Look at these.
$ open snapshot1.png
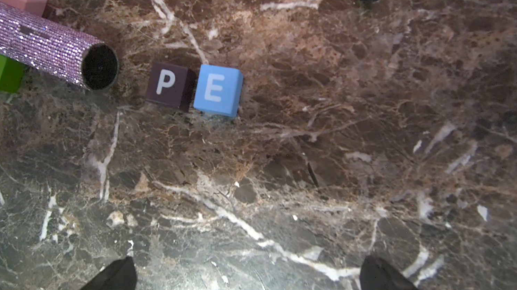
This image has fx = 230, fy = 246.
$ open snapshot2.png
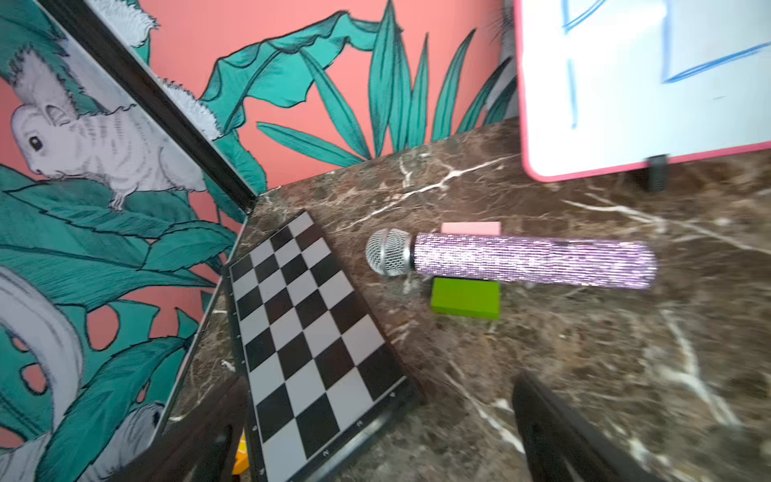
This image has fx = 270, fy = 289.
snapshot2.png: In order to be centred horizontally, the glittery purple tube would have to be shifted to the left.
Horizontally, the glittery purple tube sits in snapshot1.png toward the left.
